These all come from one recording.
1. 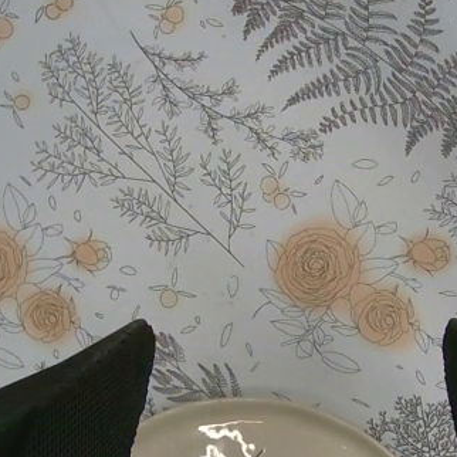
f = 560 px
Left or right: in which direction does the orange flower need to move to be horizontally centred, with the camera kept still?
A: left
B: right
A
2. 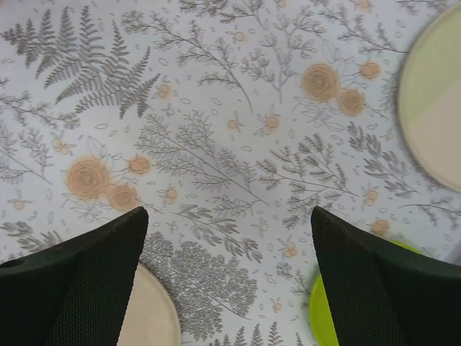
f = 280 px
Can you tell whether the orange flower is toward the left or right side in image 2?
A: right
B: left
B
